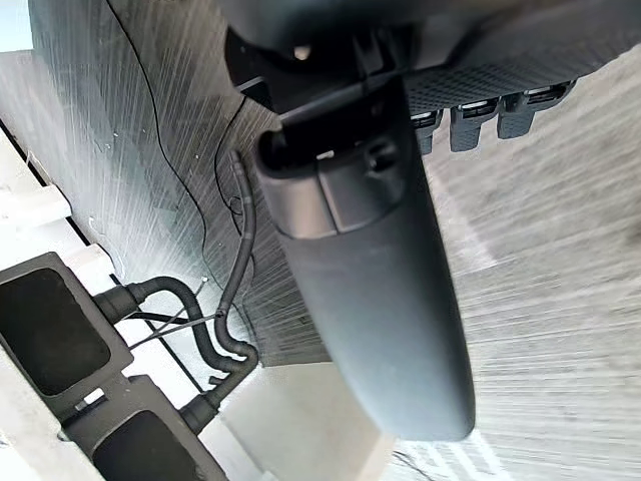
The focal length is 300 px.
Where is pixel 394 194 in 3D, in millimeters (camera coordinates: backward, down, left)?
(-45, -7, -10)

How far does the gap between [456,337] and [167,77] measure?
2.819 ft

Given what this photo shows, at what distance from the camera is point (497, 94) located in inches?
2.73

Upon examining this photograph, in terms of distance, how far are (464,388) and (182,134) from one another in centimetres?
88.8

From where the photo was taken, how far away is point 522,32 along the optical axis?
4.8cm

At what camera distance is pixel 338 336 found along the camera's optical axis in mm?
58

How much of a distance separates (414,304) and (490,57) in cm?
4.6

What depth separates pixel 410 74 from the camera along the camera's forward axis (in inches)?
2.21

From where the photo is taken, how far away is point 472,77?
61 millimetres

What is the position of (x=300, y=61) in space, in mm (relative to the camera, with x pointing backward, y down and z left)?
(-45, -27, 4)

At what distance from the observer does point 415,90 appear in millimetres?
63

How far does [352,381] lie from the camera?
2.51 inches

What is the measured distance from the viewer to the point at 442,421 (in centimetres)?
6.3

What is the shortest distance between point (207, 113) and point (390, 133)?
75.2 cm

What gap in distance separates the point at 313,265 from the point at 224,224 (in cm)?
88.3

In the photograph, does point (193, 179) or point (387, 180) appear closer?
point (387, 180)

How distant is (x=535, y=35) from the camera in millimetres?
49

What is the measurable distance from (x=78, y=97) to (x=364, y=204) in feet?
4.545

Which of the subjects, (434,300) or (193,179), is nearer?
(434,300)

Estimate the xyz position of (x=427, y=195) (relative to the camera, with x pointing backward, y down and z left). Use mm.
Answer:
(-50, -8, -16)

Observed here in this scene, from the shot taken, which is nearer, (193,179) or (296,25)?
(296,25)
